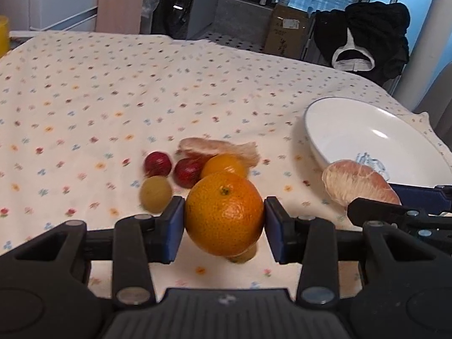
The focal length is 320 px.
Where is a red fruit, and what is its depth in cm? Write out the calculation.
Position in the image: (157, 164)
Endpoints: (143, 164), (171, 163)
Span in the image = √((171 − 143)² + (164 − 163)²) = 28 px
Physical span ≈ 2.4 cm
Distance from the camera = focal length × physical span / span in the image = 320 × 2.4 / 28 = 27.4 cm
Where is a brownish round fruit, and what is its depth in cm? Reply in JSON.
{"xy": [155, 192], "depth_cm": 23.2}
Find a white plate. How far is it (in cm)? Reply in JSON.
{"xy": [343, 127], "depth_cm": 38.3}
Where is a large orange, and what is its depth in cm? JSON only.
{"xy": [223, 208], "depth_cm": 13.5}
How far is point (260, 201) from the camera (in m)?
0.145
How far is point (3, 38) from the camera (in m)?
0.373
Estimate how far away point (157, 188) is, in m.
0.233
